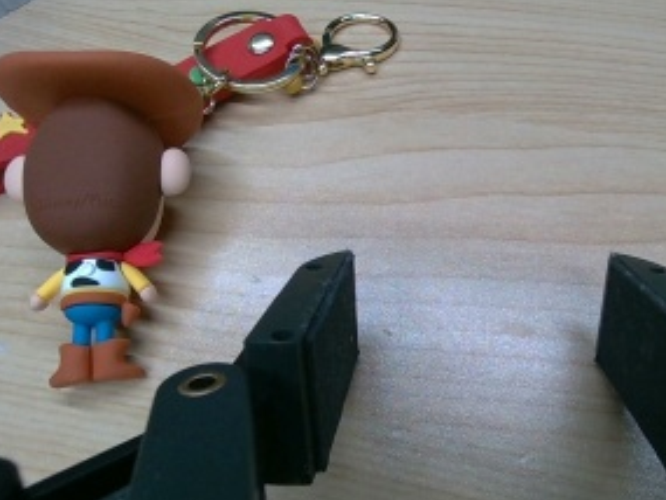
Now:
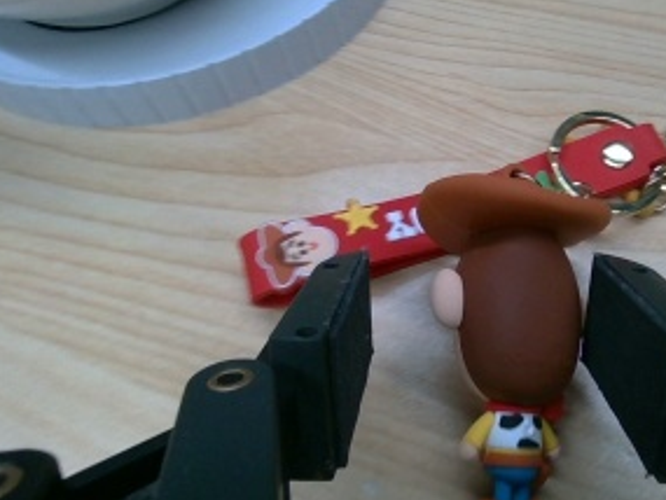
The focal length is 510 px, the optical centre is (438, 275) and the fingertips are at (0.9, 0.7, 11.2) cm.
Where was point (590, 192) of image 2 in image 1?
[232, 78]
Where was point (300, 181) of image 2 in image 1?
out of view
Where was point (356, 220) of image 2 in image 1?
[5, 127]
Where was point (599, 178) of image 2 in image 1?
[242, 65]
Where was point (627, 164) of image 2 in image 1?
[268, 49]
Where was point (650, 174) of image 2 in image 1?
[289, 53]
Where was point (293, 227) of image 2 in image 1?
out of view
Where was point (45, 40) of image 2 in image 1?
out of view
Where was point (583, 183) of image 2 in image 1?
[227, 71]
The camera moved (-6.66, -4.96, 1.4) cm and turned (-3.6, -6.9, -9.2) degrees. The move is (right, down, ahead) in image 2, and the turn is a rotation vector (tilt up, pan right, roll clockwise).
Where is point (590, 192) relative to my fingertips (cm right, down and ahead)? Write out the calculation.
Match in image 1: (232, 78)
Lens distortion: small
With the camera's turn undone = (232, 78) rotated by (3.6, 6.9, 9.2) degrees = (331, 23)
Disparity in x = 331 - 590 = -259 px
Pixels from centre = 331 - 438 = -107 px
Depth = (focal length * move right - pixels from centre * move ahead) / disparity = (510 * (-6.66) - (-107) * 1.4) / (-259) = (-3396.6 - (-149.8)) / (-259) = -3246.8 / (-259) = 12.5 cm
Right of the camera = (x - centre x) * depth / focal length = (590 - 438) * 12.5 / 510 = 3.7 cm
Down from the camera = (y - centre y) * depth / focal length = (192 - 275) * 12.5 / 510 = -2.0 cm
Offset = (right, down, depth) - fingertips = (3.7, -2.0, 12.5) - (0.9, 0.7, 11.2) = (2.8, -2.7, 1.3) cm
Between the fingers? no
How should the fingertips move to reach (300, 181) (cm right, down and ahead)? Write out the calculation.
Match in image 1: out of view, so can't triangulate
Estimated depth ≈ 14.0 cm
Right of the camera = (x - centre x) * depth / focal length = (300 - 438) * 14.0 / 510 = -3.8 cm
Down from the camera = (y - centre y) * depth / focal length = (181 - 275) * 14.0 / 510 = -2.6 cm
Offset = (right, down, depth) - fingertips = (-3.8, -2.6, 14.0) - (0.9, 0.7, 11.2) = (-4.7, -3.3, 2.8) cm
Between the fingers? no
